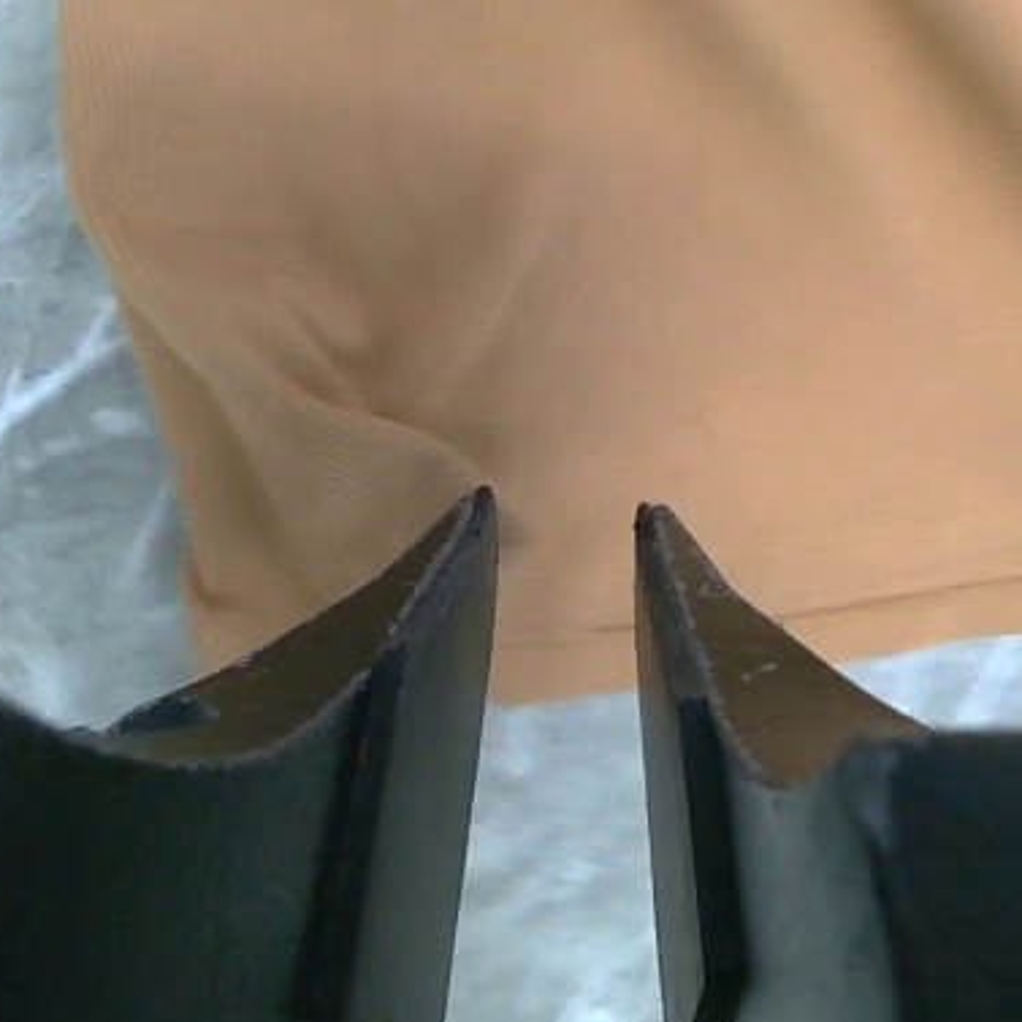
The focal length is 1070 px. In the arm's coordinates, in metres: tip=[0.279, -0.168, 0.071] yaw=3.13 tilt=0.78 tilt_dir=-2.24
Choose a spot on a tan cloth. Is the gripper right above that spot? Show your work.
Tan cloth: at (763, 134)
Going straight down, the gripper lands at: (399, 401)
Gap right in the image ≈ 0.086 m
Gap up in the image ≈ 0.048 m
Image right, in the arm's axes = (cos(yaw), sin(yaw)) = (cos(3.13), sin(3.13)) = (-1.000, 0.012)
Image up, in the arm's axes = (-sin(yaw), cos(yaw)) = (-0.012, -1.000)
Move = gap right * image right + gap up * image up = 0.086 * (-1.000, 0.012) + 0.048 * (-0.012, -1.000) = (-0.087, -0.047) m
Goal = tip + move = (0.279, -0.168) + (-0.087, -0.047) = (0.192, -0.215) m
Distance to move = sqrt((-0.087)^2 + (-0.047)^2) = 0.099 m
Lined up (within 0.02 m)? 0.099 >= 0.02, so no
